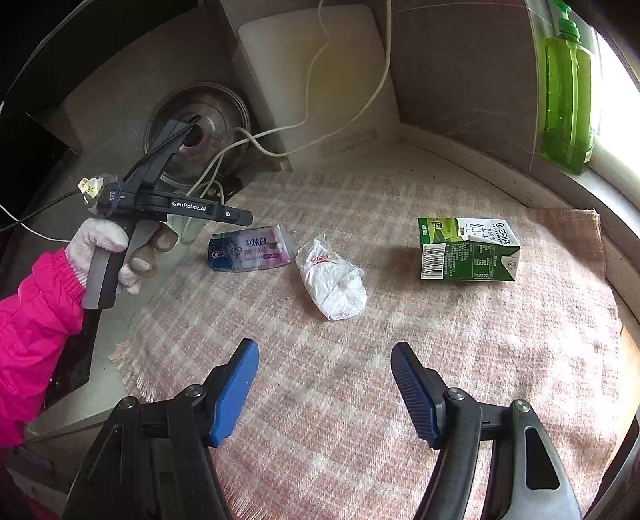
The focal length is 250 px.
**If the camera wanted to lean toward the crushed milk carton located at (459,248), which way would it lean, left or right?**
right

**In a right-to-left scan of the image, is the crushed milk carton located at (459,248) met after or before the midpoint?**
before

